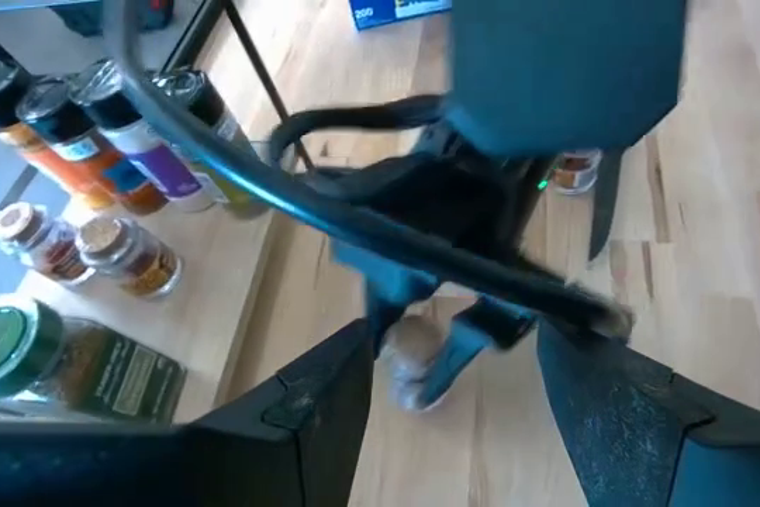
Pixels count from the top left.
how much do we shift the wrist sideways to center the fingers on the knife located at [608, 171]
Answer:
14.5 cm right to line up with the knife located at [608, 171].
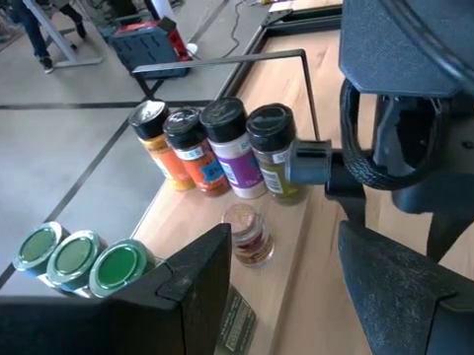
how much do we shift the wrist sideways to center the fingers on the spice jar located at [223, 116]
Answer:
3.8 cm left to line up with the spice jar located at [223, 116].
